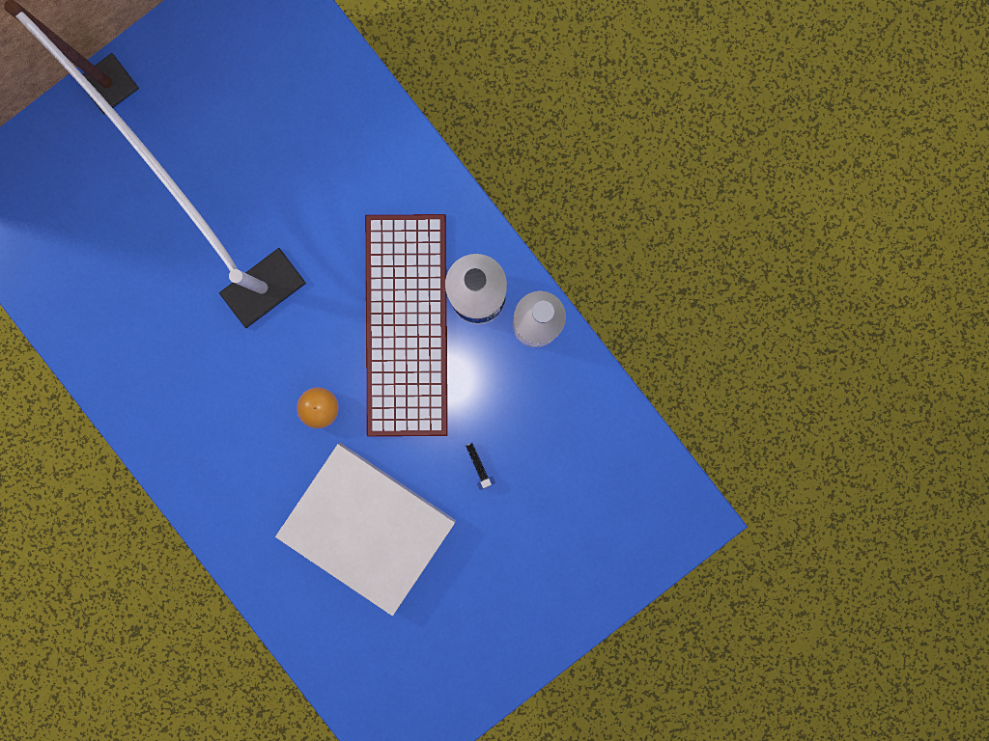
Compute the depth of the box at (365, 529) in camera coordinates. 1.89 m from the camera.
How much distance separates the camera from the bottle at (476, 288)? That's 1.62 m.
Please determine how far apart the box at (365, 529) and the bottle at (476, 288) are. My estimate is 0.48 m.
